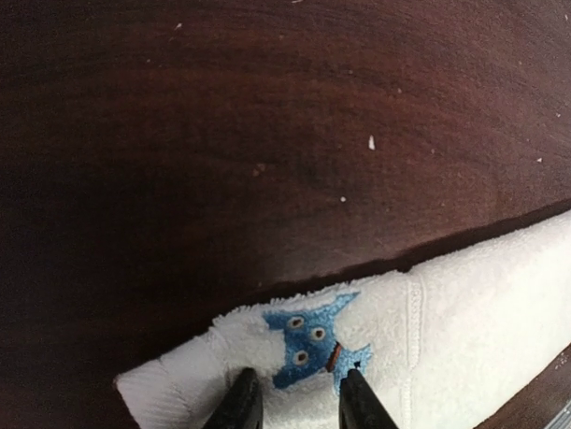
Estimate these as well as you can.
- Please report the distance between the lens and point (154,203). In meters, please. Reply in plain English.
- 0.082 metres or so.
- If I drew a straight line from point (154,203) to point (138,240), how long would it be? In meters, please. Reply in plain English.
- Roughly 0.011 metres in a straight line.
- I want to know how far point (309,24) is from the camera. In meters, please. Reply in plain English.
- Close to 0.090 metres.
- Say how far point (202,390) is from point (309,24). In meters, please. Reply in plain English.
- roughly 0.119 metres
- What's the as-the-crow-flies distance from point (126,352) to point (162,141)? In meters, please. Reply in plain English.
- Roughly 0.064 metres.
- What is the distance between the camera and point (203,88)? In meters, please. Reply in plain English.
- The depth is 0.082 metres.
